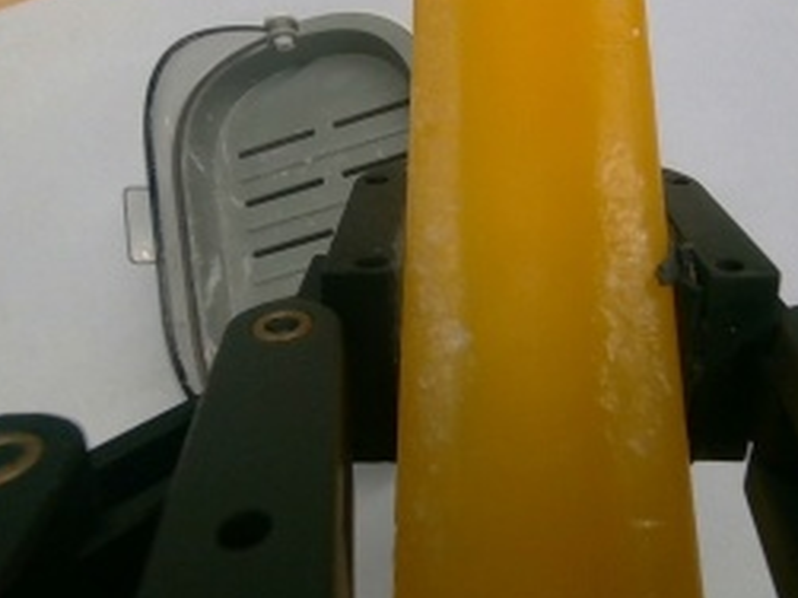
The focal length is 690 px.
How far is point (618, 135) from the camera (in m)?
0.088
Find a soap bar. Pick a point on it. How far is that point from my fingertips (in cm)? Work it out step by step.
Where the fingertips would meet: pixel (507, 205), depth ~ 10.8 cm
Soap bar: pixel (545, 488), depth ~ 7.4 cm
Forward = object depth - fingertip depth = 7.4 - 10.8 = -3.4 cm
Right of the fingertips ~ 0.3 cm
Down from the fingertips ~ 3.2 cm
Distance = sqrt(forward**2 + right**2 + down**2) = sqrt((-3.4)**2 + 0.3**2 + 3.2**2) = 4.7 cm
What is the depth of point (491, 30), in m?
0.093
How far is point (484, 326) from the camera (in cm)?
7.9
